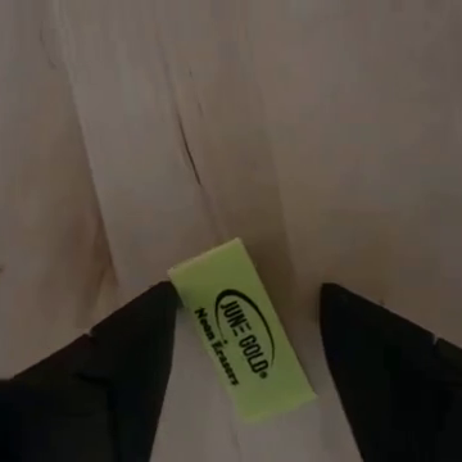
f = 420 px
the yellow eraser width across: 2 centimeters
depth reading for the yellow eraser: 11 centimeters
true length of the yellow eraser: 5 centimeters
